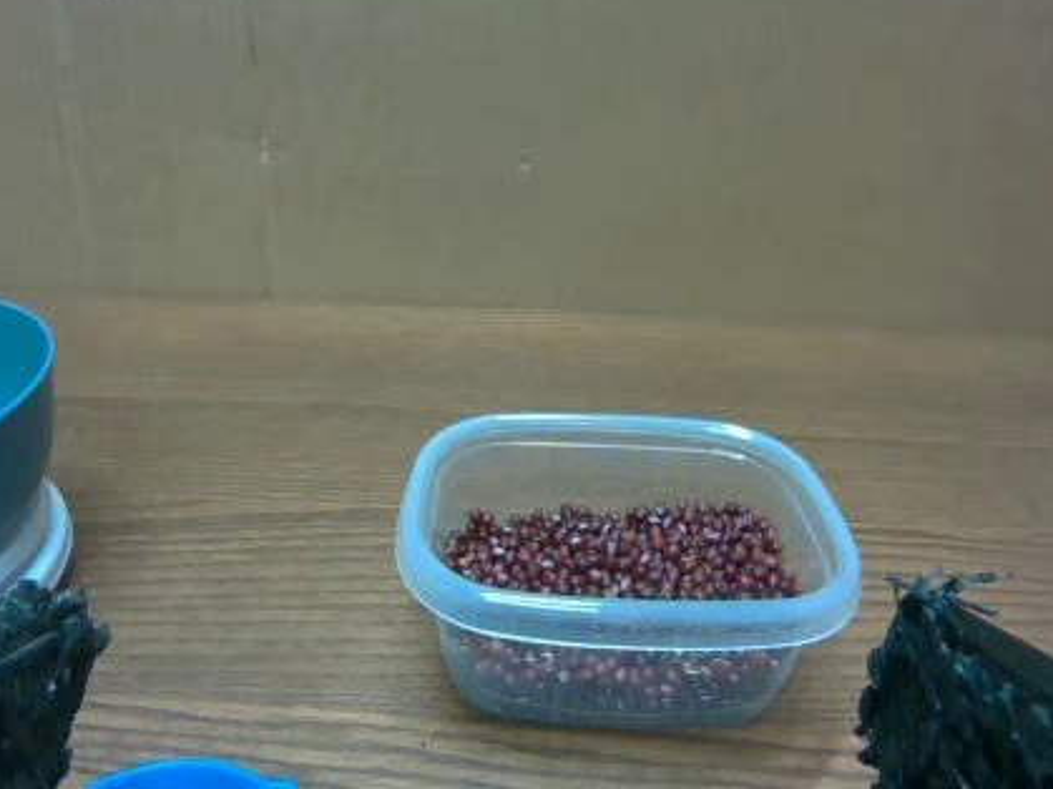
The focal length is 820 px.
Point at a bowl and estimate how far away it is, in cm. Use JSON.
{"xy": [546, 652], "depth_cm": 26.1}
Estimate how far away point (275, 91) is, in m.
0.576
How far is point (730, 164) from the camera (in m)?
0.585
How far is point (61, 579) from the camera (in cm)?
34.9
